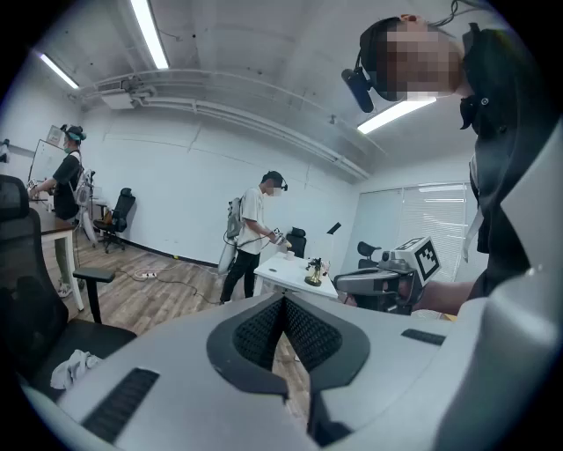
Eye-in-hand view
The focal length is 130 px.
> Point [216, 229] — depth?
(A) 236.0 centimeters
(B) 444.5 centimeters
A
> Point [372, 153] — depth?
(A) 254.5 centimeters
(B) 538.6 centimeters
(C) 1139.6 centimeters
A
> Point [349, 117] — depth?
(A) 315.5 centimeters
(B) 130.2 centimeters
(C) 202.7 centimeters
C
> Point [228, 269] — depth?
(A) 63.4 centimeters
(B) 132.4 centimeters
B
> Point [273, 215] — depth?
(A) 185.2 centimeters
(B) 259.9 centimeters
B
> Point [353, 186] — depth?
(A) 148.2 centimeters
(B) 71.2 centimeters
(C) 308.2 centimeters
C
